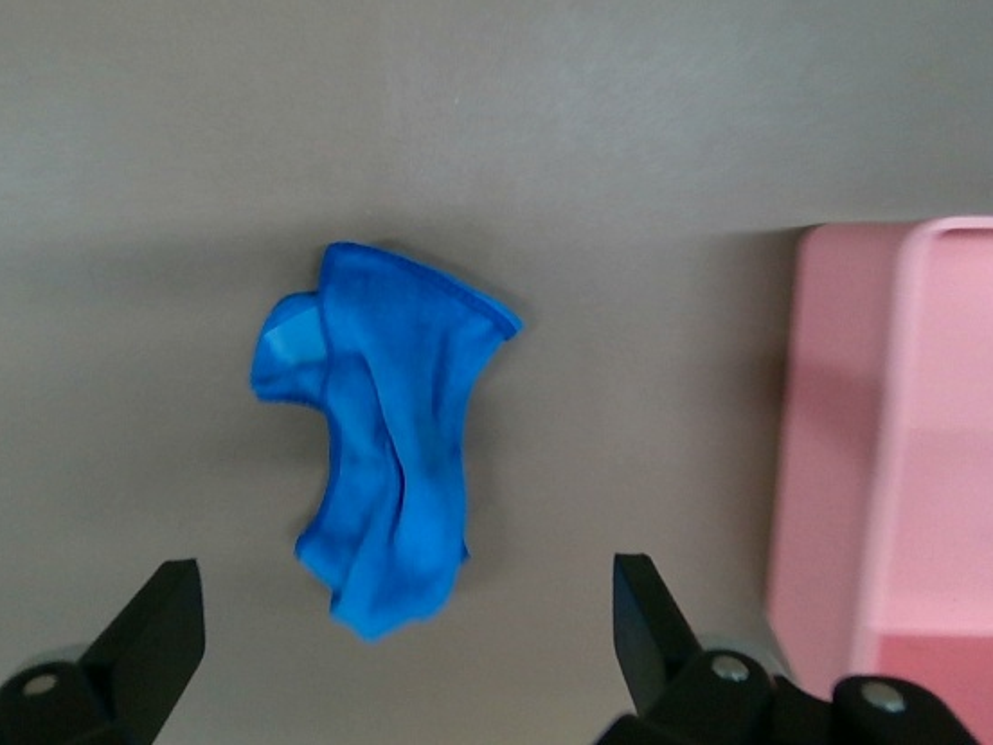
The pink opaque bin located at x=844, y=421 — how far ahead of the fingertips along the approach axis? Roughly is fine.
11 cm in the pointing direction.
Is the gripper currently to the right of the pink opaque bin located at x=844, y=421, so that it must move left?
No
